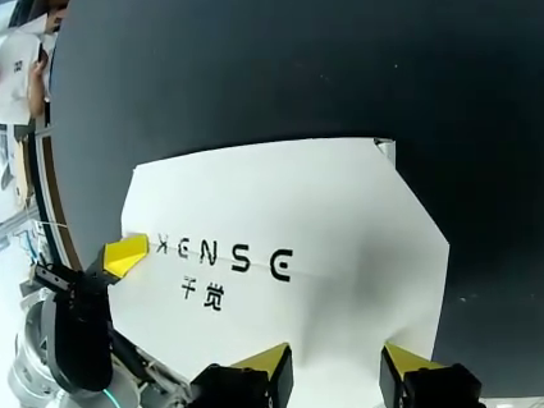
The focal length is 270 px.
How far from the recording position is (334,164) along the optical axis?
124 mm

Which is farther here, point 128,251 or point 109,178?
point 109,178

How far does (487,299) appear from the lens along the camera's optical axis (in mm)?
127

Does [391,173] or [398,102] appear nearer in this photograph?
[391,173]

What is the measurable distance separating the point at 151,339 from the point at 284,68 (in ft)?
0.720

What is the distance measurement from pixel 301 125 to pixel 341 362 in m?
0.137

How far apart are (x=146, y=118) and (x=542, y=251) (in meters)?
0.343

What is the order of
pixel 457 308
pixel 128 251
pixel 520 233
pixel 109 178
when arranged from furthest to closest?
pixel 109 178 → pixel 128 251 → pixel 457 308 → pixel 520 233

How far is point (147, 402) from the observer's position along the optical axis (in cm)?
217.0

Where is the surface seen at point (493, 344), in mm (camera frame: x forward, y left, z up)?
(128, -161, -102)

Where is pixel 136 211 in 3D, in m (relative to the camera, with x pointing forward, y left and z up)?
(0.225, 0.126, -0.003)

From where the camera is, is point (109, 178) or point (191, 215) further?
point (109, 178)

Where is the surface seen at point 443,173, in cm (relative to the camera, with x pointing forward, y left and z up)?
(12.8, -9.4, 2.0)

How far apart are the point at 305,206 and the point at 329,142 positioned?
3.3 cm

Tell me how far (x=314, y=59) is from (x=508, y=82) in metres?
0.115

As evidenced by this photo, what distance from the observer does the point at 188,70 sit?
0.658ft

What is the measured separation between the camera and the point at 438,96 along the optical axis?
11.9cm

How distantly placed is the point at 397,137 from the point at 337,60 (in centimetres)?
5.9

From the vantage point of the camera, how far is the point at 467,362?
0.142 metres

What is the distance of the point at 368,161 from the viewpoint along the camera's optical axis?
0.116m

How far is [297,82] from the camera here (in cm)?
15.9

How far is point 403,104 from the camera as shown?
13.0 cm

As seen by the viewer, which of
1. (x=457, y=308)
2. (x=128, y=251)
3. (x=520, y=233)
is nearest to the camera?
(x=520, y=233)
